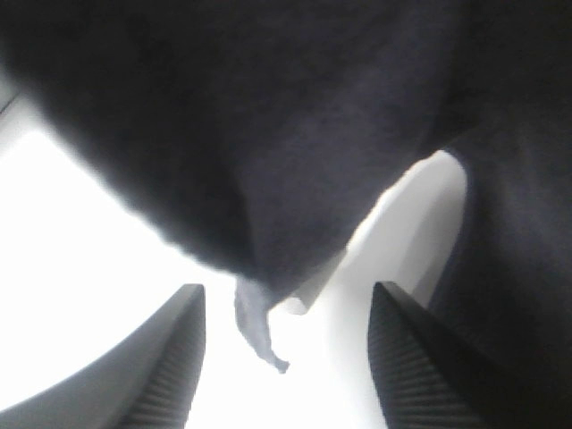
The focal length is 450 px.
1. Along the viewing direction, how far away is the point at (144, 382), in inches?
around 2.8 in
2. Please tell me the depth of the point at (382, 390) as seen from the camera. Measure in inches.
around 4.3 in
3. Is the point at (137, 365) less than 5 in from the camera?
yes
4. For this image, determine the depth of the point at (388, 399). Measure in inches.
around 4.1 in
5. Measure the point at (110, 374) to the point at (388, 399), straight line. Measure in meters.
around 0.063 m
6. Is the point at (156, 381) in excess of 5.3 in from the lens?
no
